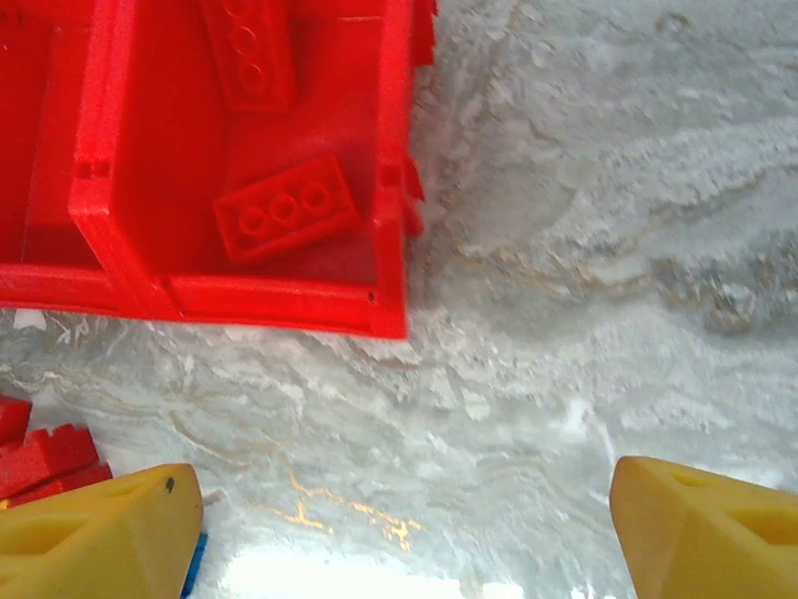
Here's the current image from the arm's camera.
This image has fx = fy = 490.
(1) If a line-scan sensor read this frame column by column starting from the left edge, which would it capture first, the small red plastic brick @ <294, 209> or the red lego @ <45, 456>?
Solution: the red lego
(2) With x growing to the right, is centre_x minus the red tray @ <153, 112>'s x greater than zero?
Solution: yes
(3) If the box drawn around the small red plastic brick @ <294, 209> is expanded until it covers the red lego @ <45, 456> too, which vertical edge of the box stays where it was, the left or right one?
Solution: right
